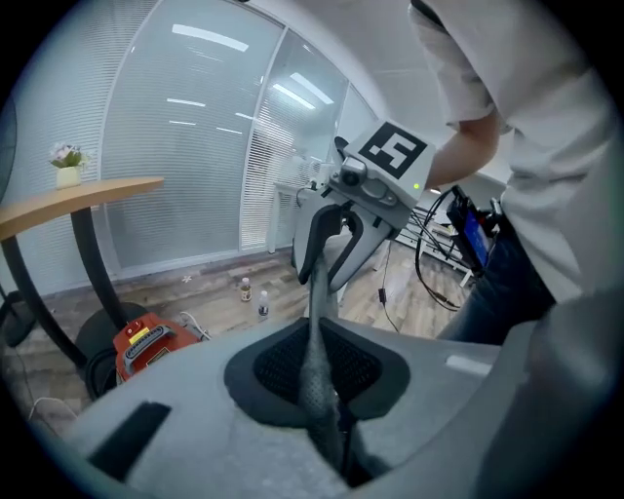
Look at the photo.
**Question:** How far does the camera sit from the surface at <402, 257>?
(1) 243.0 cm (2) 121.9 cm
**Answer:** 1

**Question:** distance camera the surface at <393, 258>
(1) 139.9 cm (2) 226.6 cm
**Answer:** 2

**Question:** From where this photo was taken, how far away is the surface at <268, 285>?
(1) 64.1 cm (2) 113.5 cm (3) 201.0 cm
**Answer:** 2

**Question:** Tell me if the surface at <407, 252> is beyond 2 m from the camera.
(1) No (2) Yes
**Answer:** 2

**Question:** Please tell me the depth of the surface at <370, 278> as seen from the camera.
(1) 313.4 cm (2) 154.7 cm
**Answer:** 2

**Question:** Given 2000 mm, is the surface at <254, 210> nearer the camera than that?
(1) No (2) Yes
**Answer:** 2

